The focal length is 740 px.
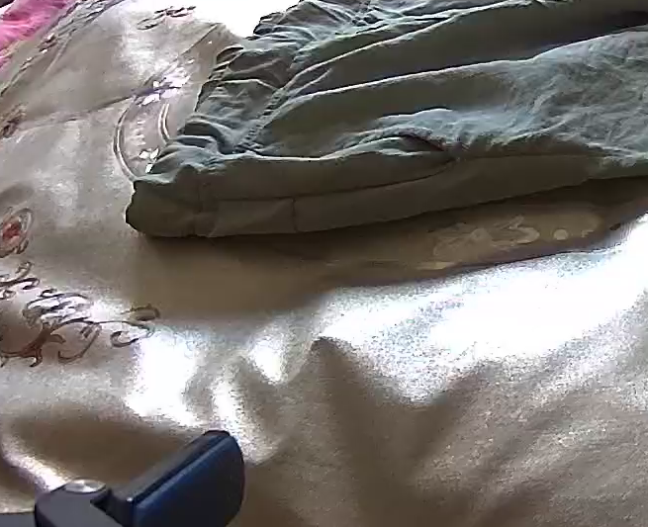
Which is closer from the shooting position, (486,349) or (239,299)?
(486,349)

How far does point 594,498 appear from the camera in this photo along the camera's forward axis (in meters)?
0.155

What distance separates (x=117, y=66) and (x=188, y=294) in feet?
1.012

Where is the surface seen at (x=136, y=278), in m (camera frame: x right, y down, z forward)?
(-0.085, 0.006, 0.323)

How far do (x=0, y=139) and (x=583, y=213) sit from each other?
45.1cm

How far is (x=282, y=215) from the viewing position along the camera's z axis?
297mm

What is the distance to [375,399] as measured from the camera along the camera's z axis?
0.661 feet

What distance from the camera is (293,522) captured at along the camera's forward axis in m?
0.192

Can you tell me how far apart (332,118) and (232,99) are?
0.224 ft

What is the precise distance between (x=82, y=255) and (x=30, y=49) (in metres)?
0.569

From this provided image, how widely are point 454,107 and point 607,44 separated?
0.094 meters

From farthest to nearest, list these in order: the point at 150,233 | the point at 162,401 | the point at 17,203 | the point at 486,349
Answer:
the point at 17,203, the point at 150,233, the point at 162,401, the point at 486,349

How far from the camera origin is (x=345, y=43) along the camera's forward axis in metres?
0.393

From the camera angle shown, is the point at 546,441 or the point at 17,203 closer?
the point at 546,441

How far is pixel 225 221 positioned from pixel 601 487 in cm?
19.9

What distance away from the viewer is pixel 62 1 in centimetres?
100.5

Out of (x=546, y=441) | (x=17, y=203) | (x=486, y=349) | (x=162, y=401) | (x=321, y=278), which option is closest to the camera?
(x=546, y=441)

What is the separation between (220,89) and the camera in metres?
0.388

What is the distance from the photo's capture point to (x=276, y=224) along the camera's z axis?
30.0cm

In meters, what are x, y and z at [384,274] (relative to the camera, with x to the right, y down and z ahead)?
(0.022, 0.004, 0.268)

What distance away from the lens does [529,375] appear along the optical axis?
0.605ft

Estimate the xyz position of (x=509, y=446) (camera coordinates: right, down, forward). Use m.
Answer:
(0.045, 0.046, 0.174)

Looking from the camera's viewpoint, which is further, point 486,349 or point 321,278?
point 321,278
